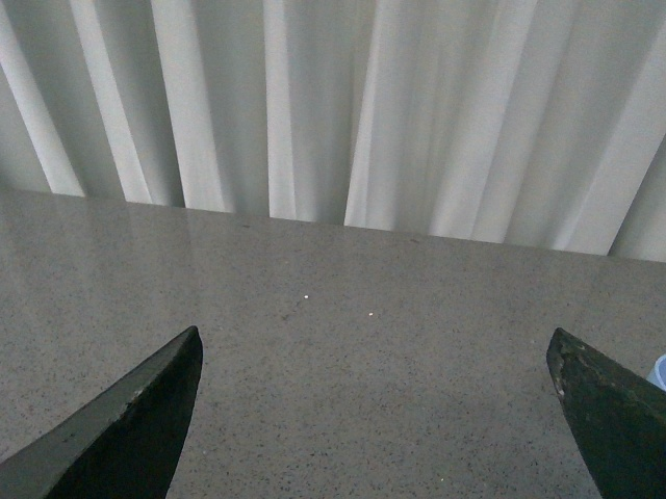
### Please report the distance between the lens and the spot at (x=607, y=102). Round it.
approx. 21 in

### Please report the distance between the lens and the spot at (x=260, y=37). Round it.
approx. 23 in

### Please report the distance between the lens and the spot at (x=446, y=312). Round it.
approx. 21 in

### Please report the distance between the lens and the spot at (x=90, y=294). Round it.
approx. 21 in

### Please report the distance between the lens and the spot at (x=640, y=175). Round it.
approx. 23 in

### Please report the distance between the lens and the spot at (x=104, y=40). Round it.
approx. 22 in

